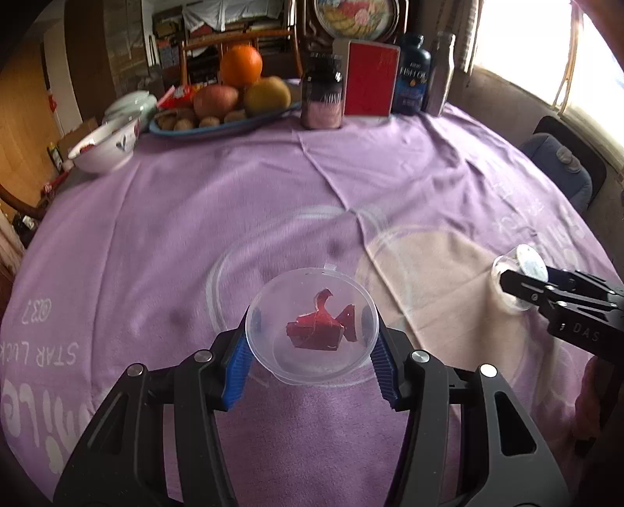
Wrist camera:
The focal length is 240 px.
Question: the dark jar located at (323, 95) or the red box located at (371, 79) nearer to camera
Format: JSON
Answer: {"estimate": "dark jar"}

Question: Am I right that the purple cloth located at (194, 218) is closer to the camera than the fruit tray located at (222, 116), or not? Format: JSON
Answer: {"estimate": true}

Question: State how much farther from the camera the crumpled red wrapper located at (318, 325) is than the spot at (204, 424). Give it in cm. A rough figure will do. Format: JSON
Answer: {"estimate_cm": 6}

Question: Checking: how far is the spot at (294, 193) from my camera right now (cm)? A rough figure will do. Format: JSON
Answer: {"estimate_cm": 22}

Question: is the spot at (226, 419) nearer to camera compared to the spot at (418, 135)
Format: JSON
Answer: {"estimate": true}

